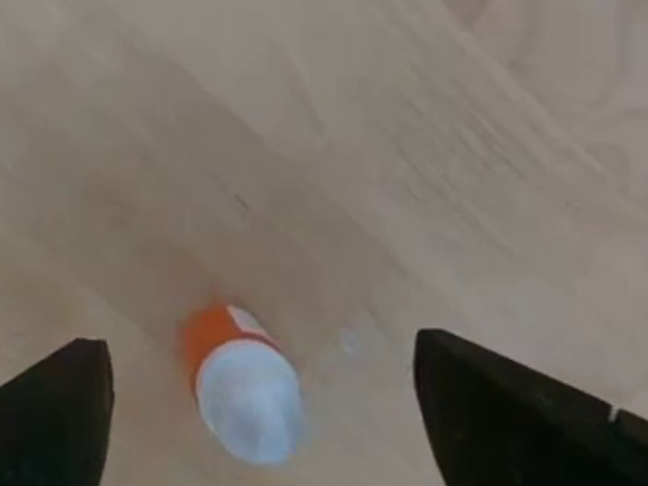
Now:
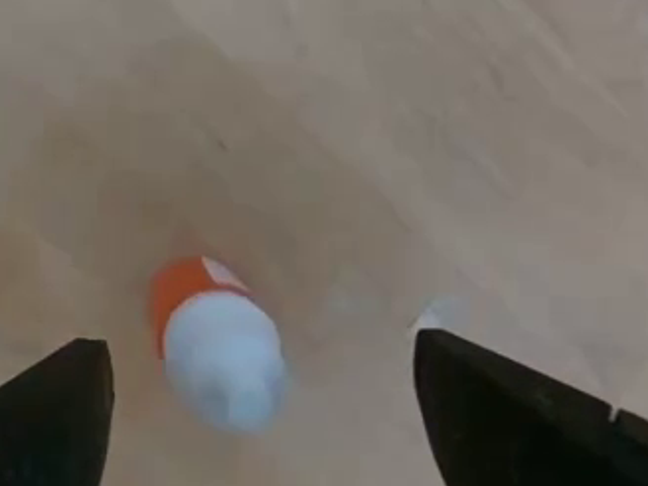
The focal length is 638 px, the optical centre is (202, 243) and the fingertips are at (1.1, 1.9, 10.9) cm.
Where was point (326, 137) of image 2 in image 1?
[334, 194]
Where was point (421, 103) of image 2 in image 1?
[420, 165]
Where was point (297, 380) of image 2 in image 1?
[311, 415]
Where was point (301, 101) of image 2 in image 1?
[310, 163]
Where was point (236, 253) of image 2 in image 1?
[254, 299]
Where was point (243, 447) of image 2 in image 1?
[267, 481]
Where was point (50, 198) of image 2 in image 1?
[92, 251]
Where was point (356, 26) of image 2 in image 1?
[359, 97]
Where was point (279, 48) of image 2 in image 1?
[290, 116]
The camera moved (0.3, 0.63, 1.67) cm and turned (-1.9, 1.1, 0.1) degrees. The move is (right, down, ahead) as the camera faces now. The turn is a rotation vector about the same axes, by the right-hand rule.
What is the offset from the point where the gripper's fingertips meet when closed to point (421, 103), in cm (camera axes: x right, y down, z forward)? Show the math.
Same point in image 1: (420, 165)
Lens distortion: small
Without the rotation = (420, 165) rotated by (1.9, -1.1, -0.1) degrees = (407, 144)
Shift in y = 144 - 103 = 41 px
Pixels from centre = 144 - 243 = -99 px
Depth = (focal length · move down - pixels from centre · move ahead) / shift = (638 · 0.63 - (-99) · 1.67) / 41 = (401.94 - (-165.33)) / 41 = 567.27 / 41 = 13.8 cm
Right of the camera = (x - centre x) · depth / focal length = (421 - 202) · 13.8 / 638 = 4.7 cm
Down from the camera = (y - centre y) · depth / focal length = (103 - 243) · 13.8 / 638 = -3.0 cm
From the fingertips = (right, down, depth) - fingertips = (4.7, -3.0, 13.8) - (1.1, 1.9, 10.9) = (3.6, -4.9, 2.9) cm
Between the fingers? no
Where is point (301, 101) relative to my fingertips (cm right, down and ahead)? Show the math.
Same point in image 1: (310, 163)
Lens distortion: small
Without the rotation = (310, 163) rotated by (1.9, -1.1, -0.1) degrees = (298, 142)
Shift in y = 142 - 101 = 41 px
Pixels from centre = 142 - 243 = -101 px
Depth = (focal length · move down - pixels from centre · move ahead) / shift = (638 · 0.63 - (-101) · 1.67) / 41 = (401.94 - (-168.67)) / 41 = 570.61 / 41 = 13.9 cm
Right of the camera = (x - centre x) · depth / focal length = (301 - 202) · 13.9 / 638 = 2.2 cm
Down from the camera = (y - centre y) · depth / focal length = (101 - 243) · 13.9 / 638 = -3.1 cm
From the fingertips = (right, down, depth) - fingertips = (2.2, -3.1, 13.9) - (1.1, 1.9, 10.9) = (1.1, -5.0, 3.0) cm
Between the fingers? no
